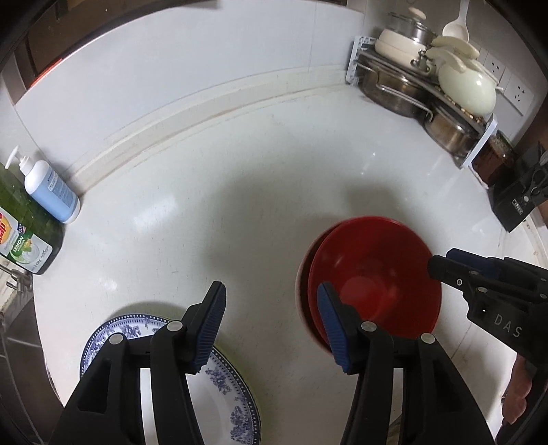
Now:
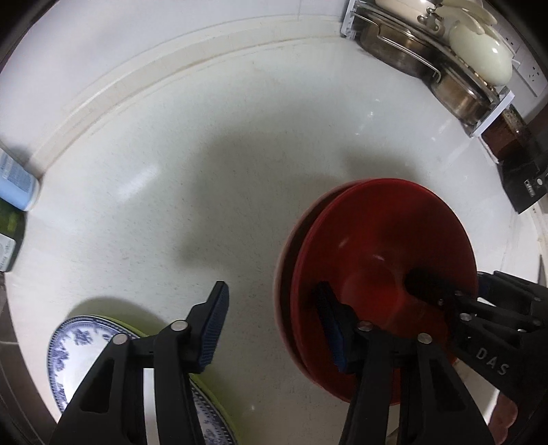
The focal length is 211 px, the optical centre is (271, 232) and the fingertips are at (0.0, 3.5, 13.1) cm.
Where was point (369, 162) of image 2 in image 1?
[368, 199]
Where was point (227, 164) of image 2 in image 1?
[250, 201]
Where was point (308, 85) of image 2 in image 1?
[317, 134]
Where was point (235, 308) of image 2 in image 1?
[259, 308]
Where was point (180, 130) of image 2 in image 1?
[210, 171]
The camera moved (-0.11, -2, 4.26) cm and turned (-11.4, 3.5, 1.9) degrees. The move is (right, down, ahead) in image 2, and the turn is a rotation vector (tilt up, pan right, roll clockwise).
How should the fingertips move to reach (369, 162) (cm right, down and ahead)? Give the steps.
In image 1: (368, 199)
Lens distortion: too large to triangulate
Depth by eye: about 19.2 cm
Right of the camera: about 10.0 cm
Down from the camera: about -7.3 cm
Offset = (right, down, depth) - fingertips = (10.0, -7.3, 19.2) - (0.0, 3.5, 13.1) = (10.0, -10.8, 6.1) cm
Would the fingertips close on that exact spot? no
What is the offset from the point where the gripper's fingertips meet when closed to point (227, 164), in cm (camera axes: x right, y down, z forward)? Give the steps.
In image 1: (250, 201)
Lens distortion: small
With the camera's turn undone = (250, 201) rotated by (11.4, -3.5, -1.9) degrees = (234, 157)
Shift in x = 234 - 227 = 7 px, too small to triangulate
Depth by eye: about 18.1 cm
Right of the camera: about -4.0 cm
Down from the camera: about -6.2 cm
Offset = (right, down, depth) - fingertips = (-4.0, -6.2, 18.1) - (0.0, 3.5, 13.1) = (-4.0, -9.7, 5.0) cm
Would the fingertips close on that exact spot? no
